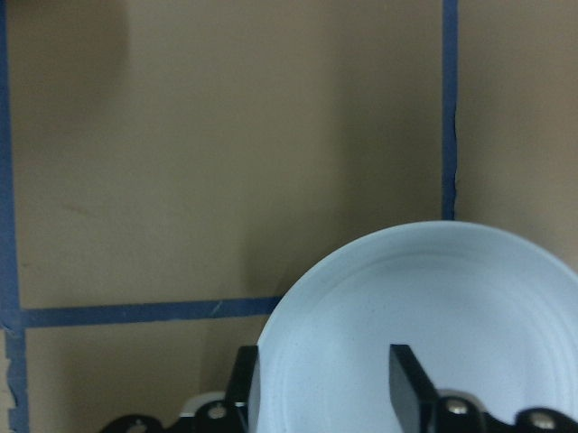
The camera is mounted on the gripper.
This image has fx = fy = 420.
the surface at <51, 67> depth from viewpoint (centimeters)	21.2
camera range to the surface at <516, 99> (centimeters)	25.4
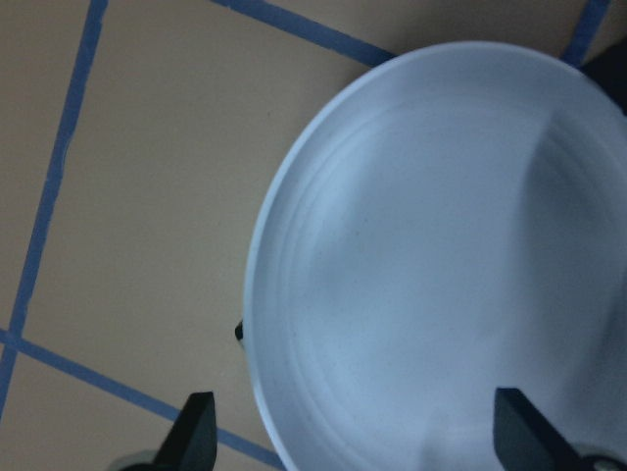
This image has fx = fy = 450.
the surface at <530, 406> depth from viewpoint (centimeters)	13.1
camera range to the surface at <361, 409> (centimeters)	23.4
